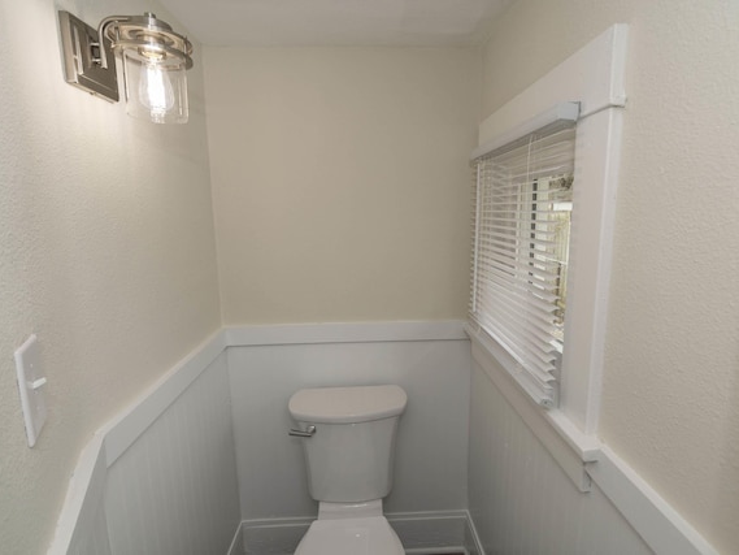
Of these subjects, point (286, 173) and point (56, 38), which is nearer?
point (56, 38)

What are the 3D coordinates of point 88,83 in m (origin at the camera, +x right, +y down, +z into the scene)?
(-0.57, -0.39, 0.82)

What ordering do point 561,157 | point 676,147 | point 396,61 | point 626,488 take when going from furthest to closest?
1. point 396,61
2. point 561,157
3. point 626,488
4. point 676,147

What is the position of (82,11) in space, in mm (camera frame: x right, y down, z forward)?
(-591, -550, 833)

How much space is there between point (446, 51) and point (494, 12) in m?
0.28

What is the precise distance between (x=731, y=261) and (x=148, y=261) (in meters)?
1.23

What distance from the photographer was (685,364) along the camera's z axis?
58 cm

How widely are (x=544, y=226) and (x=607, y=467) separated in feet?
1.89

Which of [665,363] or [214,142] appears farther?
[214,142]

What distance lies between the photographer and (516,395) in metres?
1.19

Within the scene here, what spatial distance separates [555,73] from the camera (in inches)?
35.8

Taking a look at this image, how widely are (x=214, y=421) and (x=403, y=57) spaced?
1.59 meters

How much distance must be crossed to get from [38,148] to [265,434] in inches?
54.8

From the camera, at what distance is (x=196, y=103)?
4.76ft

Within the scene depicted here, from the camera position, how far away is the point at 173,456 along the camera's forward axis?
121 cm

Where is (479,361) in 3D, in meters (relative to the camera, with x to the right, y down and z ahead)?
(0.45, 0.34, 1.56)

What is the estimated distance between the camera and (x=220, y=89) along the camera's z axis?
151 centimetres

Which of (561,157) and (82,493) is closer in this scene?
(82,493)

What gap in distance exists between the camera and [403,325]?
1662 mm

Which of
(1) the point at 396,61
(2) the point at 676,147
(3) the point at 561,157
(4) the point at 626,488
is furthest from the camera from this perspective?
(1) the point at 396,61

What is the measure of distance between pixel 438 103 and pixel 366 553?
1658 mm

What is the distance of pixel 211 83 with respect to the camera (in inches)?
59.2

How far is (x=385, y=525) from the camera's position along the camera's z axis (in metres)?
1.44
